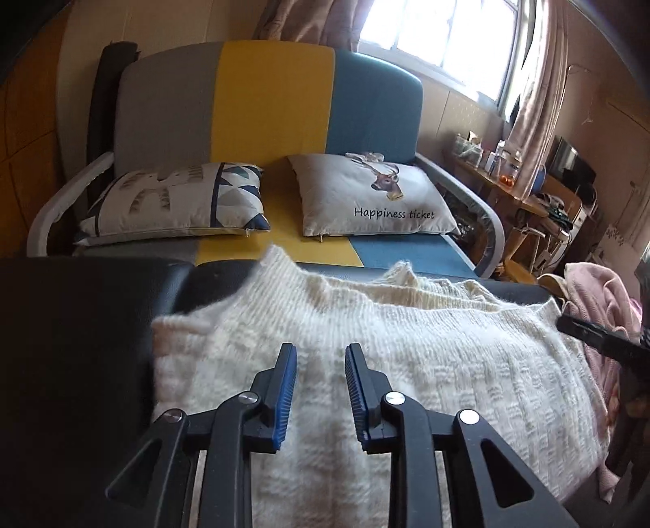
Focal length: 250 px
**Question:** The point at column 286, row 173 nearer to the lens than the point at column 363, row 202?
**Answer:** Nope.

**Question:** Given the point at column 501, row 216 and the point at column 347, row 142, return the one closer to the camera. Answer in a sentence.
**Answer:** Measured from the camera, the closer of the point at column 501, row 216 and the point at column 347, row 142 is the point at column 347, row 142.

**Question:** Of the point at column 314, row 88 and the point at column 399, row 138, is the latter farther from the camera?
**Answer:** Yep.

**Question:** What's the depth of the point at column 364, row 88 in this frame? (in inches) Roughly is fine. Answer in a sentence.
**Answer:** The point at column 364, row 88 sits 26 in from the camera.

